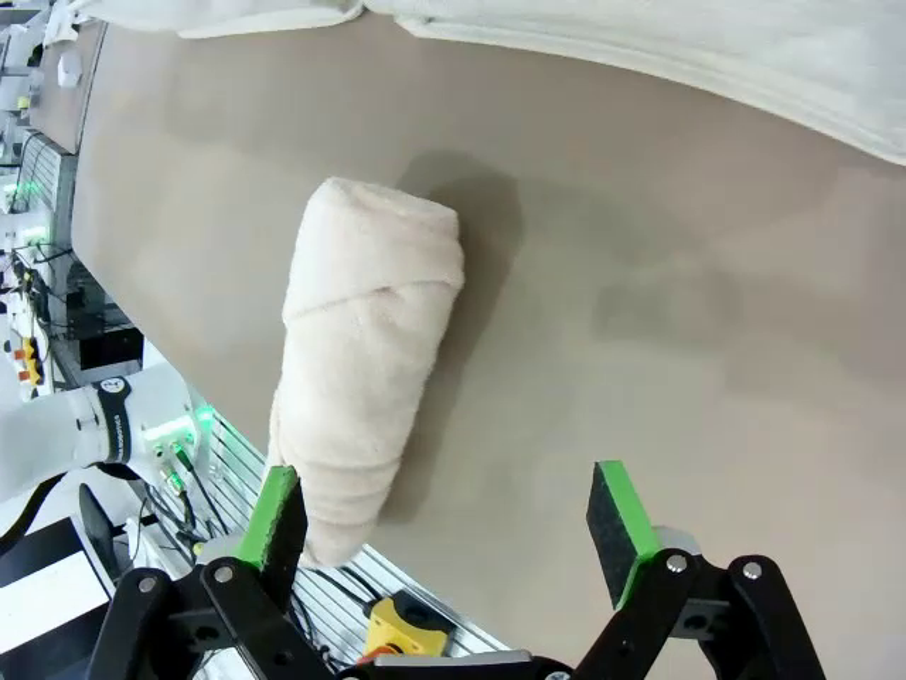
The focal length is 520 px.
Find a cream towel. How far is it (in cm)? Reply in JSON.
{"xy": [368, 383], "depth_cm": 23.0}
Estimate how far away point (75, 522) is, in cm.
86.8
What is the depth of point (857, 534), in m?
0.167
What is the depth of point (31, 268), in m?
1.270
